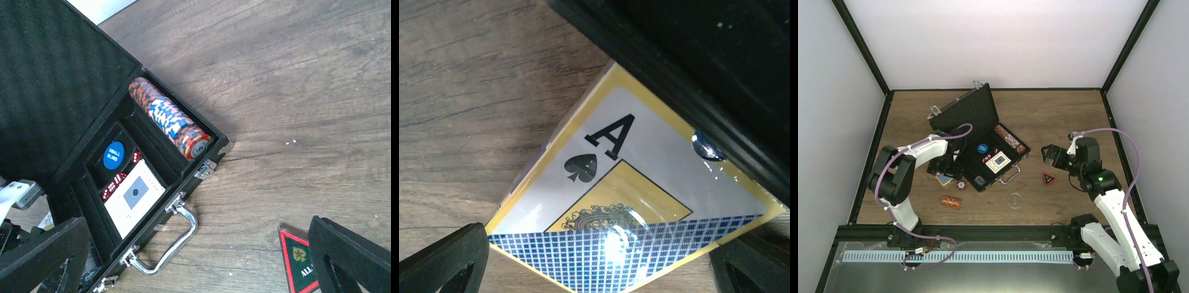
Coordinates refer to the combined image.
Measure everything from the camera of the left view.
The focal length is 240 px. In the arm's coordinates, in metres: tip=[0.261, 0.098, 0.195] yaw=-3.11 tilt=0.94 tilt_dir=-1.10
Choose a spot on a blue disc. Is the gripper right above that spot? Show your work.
Blue disc: at (113, 154)
Going straight down, the gripper lands at: (285, 238)
Error right in the picture ≈ -0.259 m
Error up in the picture ≈ 0.132 m
Picture right, in the arm's axes = (cos(yaw), sin(yaw)) = (cos(-3.11), sin(-3.11)) = (-1.000, -0.032)
Picture up, in the arm's axes = (-sin(yaw), cos(yaw)) = (0.032, -1.000)
Move = error right * picture right + error up * picture up = -0.259 * (-1.000, -0.032) + 0.132 * (0.032, -1.000) = (0.263, -0.124) m
Goal = tip + move = (0.261, 0.098) + (0.263, -0.124) = (0.524, -0.026) m
Distance to move = sqrt(0.263^2 + (-0.124)^2) = 0.291 m
Lined up (within 0.02 m)? 0.291 >= 0.02, so no
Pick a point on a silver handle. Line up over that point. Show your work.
Silver handle: at (181, 243)
Going straight down, the gripper lands at: (285, 238)
Error right in the picture ≈ -0.121 m
Error up in the picture ≈ -0.005 m
Picture right, in the arm's axes = (cos(yaw), sin(yaw)) = (cos(-3.11), sin(-3.11)) = (-1.000, -0.032)
Picture up, in the arm's axes = (-sin(yaw), cos(yaw)) = (0.032, -1.000)
Move = error right * picture right + error up * picture up = -0.121 * (-1.000, -0.032) + (-0.005) * (0.032, -1.000) = (0.121, 0.009) m
Goal = tip + move = (0.261, 0.098) + (0.121, 0.009) = (0.382, 0.107) m
Distance to move = sqrt(0.121^2 + 0.009^2) = 0.121 m
Already lined up (within 0.02 m)? 0.121 >= 0.02, so no
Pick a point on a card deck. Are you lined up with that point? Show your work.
Card deck: at (134, 195)
Going straight down, the gripper lands at: (285, 238)
Error right in the picture ≈ -0.187 m
Error up in the picture ≈ 0.054 m
Picture right, in the arm's axes = (cos(yaw), sin(yaw)) = (cos(-3.11), sin(-3.11)) = (-1.000, -0.032)
Picture up, in the arm's axes = (-sin(yaw), cos(yaw)) = (0.032, -1.000)
Move = error right * picture right + error up * picture up = -0.187 * (-1.000, -0.032) + 0.054 * (0.032, -1.000) = (0.189, -0.048) m
Goal = tip + move = (0.261, 0.098) + (0.189, -0.048) = (0.450, 0.050) m
Distance to move = sqrt(0.189^2 + (-0.048)^2) = 0.195 m
Lined up (within 0.02 m)? 0.195 >= 0.02, so no
